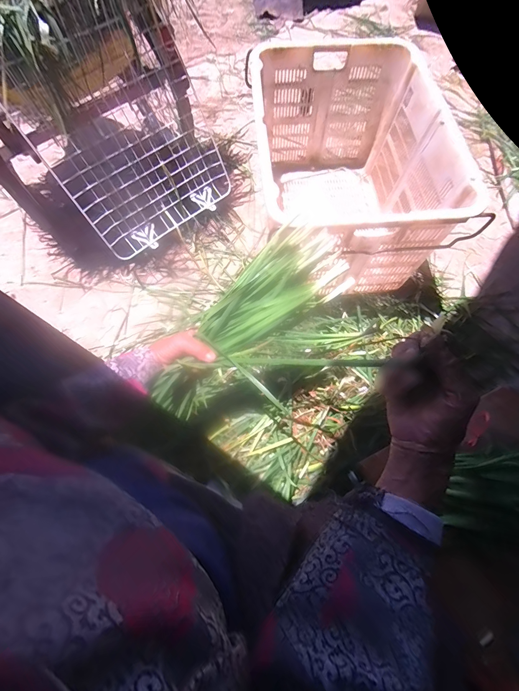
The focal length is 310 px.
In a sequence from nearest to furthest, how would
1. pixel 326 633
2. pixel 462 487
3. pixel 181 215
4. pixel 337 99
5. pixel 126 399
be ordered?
1. pixel 326 633
2. pixel 126 399
3. pixel 462 487
4. pixel 181 215
5. pixel 337 99

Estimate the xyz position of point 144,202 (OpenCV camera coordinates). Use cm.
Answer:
(-33.1, -41.3, 89.4)

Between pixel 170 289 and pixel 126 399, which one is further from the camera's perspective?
pixel 170 289

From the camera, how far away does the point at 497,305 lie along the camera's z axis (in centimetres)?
103.6

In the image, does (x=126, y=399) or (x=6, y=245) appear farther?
(x=6, y=245)

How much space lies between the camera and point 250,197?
3.899 feet

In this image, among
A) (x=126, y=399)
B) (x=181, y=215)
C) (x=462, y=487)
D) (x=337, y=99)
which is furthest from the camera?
(x=337, y=99)

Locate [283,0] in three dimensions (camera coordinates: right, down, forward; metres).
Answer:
(0.134, -1.966, 1.767)

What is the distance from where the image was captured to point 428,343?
0.922 feet

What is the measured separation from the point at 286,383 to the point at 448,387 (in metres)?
0.40

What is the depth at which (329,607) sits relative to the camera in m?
0.26

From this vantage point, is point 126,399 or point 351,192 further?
point 351,192

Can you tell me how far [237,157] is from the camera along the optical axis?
4.147ft

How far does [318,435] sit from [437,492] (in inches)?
12.20

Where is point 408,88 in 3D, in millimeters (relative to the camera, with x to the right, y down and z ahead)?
(451, -776, 937)

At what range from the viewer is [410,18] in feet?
5.87

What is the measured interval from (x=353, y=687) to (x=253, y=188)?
4.257ft

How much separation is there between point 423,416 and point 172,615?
0.841 ft

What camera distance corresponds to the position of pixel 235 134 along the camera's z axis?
1319 millimetres

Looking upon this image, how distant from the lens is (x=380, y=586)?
26.2 centimetres

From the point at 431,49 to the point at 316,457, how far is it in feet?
7.17

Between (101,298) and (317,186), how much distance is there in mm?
887

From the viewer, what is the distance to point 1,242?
3.501ft
